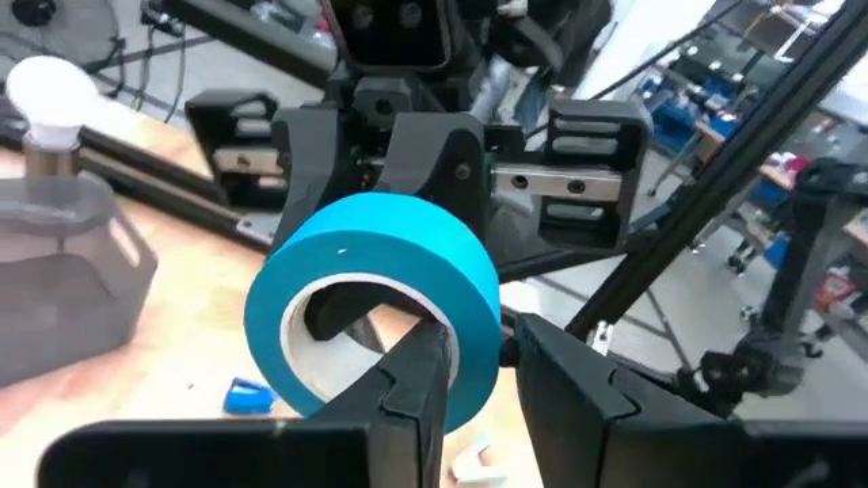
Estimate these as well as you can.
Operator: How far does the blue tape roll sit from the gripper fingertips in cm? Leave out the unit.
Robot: 3.6
